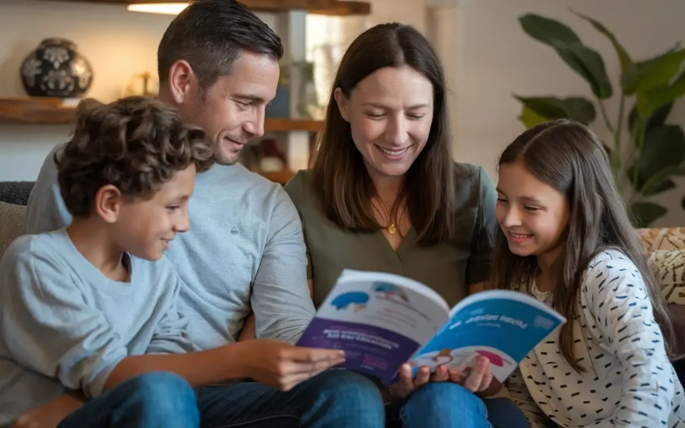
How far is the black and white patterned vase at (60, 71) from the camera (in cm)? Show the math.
Opposite edges: (19, 71), (93, 71)
Actual span ≈ 28.1 cm
Span in pixels = 93 − 19 = 74 px
Focal length ≈ 830 px
Depth = focal length × actual span / span in pixels = 830 × 28.1 / 74 = 315.2 cm
